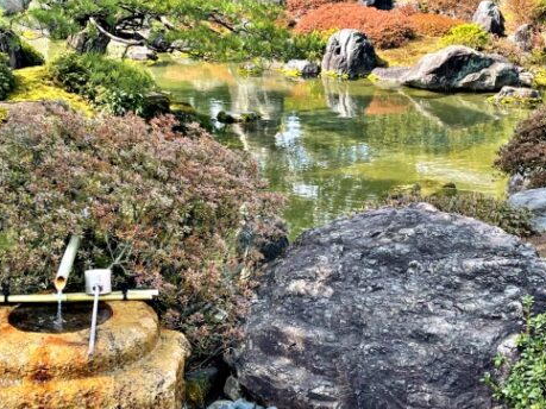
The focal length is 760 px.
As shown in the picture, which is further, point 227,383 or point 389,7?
point 389,7

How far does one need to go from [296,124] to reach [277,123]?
37 centimetres

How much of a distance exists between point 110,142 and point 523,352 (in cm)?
269

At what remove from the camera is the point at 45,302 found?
13.4ft

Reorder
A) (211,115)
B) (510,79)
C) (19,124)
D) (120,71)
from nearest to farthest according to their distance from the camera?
1. (19,124)
2. (120,71)
3. (211,115)
4. (510,79)

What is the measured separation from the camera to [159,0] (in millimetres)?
10039

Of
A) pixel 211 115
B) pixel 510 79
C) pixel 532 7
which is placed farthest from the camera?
pixel 532 7

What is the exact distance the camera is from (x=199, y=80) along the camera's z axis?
19.9 meters

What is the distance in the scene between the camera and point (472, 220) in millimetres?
4780

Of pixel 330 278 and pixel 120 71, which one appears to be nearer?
pixel 330 278

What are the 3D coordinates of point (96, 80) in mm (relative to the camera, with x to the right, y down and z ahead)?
(-2790, -1966, 12088)

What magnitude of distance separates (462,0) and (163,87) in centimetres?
1591

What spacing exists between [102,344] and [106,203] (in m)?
1.04

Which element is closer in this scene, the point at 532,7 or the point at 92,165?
the point at 92,165

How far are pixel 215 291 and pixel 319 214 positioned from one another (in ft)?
14.4

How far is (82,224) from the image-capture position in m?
4.27

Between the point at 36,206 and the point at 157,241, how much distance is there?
28.4 inches

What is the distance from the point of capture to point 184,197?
4.50 metres

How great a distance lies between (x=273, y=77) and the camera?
827 inches

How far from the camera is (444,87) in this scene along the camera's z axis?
19613 mm

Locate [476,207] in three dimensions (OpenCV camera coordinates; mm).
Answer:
(2089, 32, 7795)

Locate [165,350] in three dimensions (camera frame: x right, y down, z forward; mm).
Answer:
(-537, 731, 3772)

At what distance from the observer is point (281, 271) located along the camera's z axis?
469 centimetres
